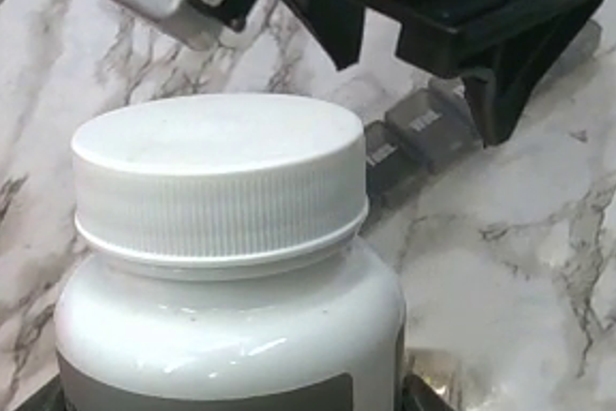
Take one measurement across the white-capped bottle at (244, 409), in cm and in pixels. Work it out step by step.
Real size: about 4.5 cm
Endpoints: (67, 409), (396, 409)
Size in the image = 396 - 67 = 329 px
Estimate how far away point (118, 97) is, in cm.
49.2
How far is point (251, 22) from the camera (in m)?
0.50
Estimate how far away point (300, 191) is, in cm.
9.6
